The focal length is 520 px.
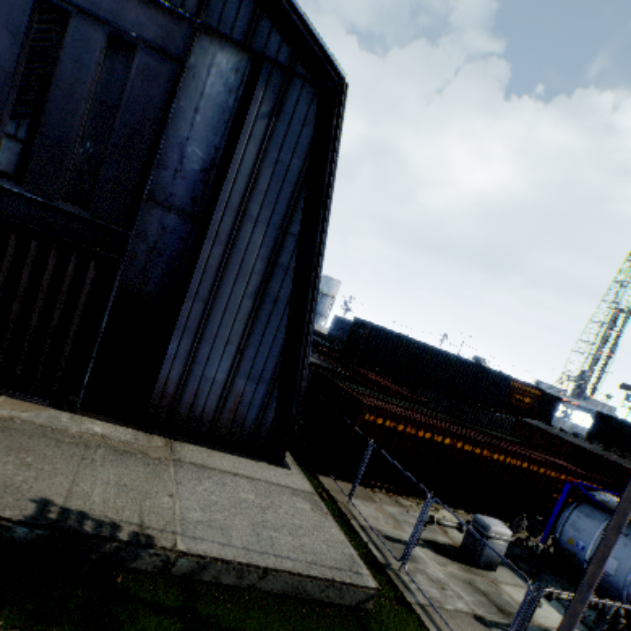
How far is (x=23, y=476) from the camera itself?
31.0 feet

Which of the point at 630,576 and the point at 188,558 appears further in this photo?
the point at 630,576

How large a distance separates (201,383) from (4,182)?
7025 millimetres

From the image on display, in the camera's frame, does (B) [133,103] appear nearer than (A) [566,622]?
No

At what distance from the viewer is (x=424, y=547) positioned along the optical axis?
14762 millimetres

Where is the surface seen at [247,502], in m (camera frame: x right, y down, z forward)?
(-1.67, 4.57, 12.08)

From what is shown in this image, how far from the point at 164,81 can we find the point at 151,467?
960 cm

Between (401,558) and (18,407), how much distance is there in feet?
34.2

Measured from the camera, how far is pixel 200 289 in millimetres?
14679

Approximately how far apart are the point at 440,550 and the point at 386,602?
450 centimetres

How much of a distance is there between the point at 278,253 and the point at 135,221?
395cm

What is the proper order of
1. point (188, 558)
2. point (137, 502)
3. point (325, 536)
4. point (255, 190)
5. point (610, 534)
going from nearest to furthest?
point (610, 534) → point (188, 558) → point (137, 502) → point (325, 536) → point (255, 190)

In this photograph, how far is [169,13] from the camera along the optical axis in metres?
13.6

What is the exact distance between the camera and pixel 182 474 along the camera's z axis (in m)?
12.3

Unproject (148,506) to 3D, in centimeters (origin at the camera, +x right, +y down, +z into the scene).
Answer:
(-341, 392, 1004)

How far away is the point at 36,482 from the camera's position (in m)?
9.38

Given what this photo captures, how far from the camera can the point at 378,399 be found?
21.0 m

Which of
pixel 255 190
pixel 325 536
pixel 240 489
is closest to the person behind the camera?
pixel 325 536

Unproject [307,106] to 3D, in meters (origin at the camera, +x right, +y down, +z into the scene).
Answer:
(-0.26, -5.59, 15.03)

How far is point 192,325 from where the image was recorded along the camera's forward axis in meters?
14.7

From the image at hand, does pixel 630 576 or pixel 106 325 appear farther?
pixel 630 576

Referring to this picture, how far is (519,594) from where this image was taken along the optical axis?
13891 millimetres

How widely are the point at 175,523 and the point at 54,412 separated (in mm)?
5580
